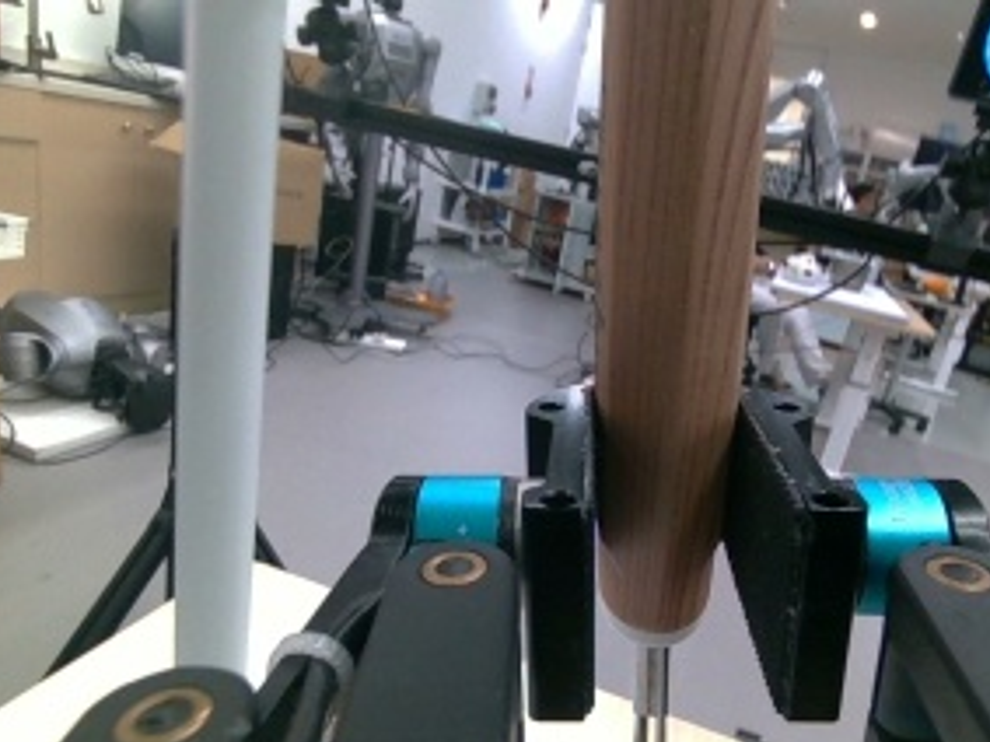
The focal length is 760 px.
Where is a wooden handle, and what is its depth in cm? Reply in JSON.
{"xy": [687, 64], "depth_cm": 8.0}
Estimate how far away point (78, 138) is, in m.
2.477
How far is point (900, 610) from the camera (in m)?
0.071
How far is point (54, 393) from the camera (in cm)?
207.4
